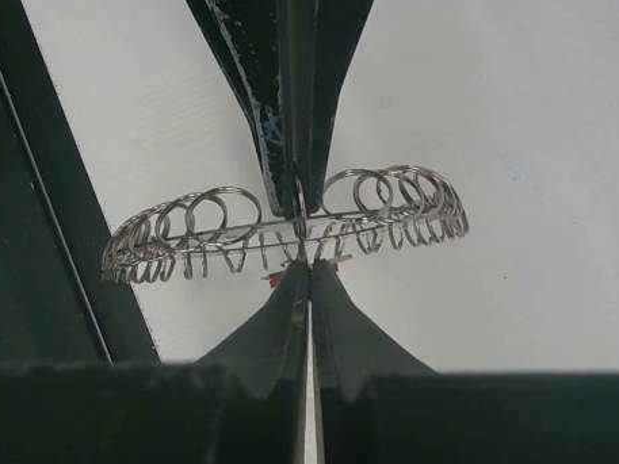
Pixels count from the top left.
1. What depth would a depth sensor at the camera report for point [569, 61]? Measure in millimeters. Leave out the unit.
425
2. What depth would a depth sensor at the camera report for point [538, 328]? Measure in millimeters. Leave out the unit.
402
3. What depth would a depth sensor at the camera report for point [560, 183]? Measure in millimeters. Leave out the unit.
414
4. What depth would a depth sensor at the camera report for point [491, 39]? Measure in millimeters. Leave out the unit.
421
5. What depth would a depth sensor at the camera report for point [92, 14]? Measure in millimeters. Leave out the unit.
397
